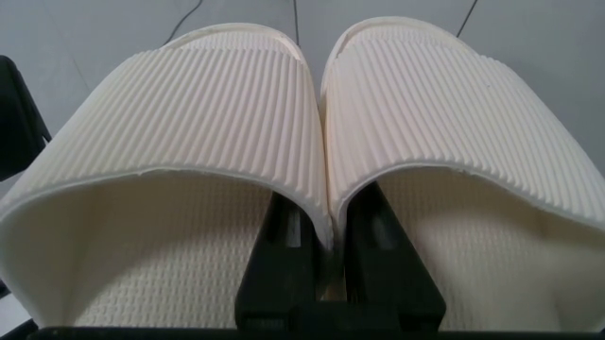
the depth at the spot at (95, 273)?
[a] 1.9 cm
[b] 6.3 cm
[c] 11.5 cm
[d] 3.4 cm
[c] 11.5 cm

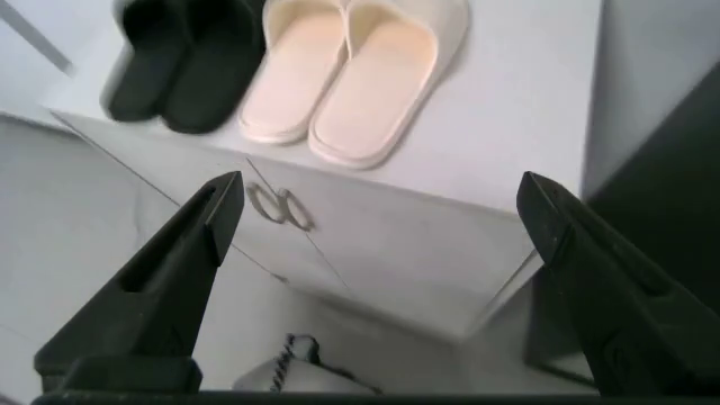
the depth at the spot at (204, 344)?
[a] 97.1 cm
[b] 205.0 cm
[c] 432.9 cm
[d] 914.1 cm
[a] 97.1 cm

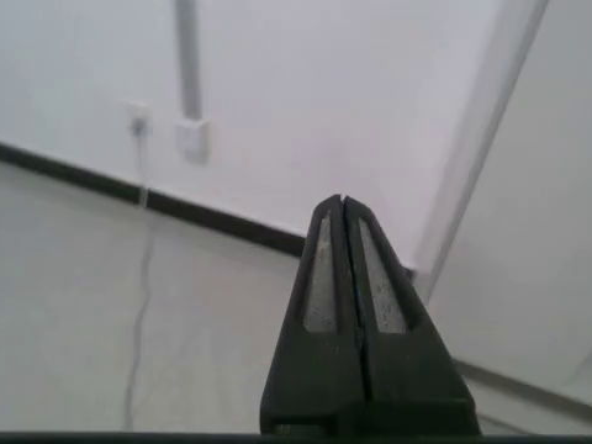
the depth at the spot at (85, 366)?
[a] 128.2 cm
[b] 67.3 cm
[b] 67.3 cm

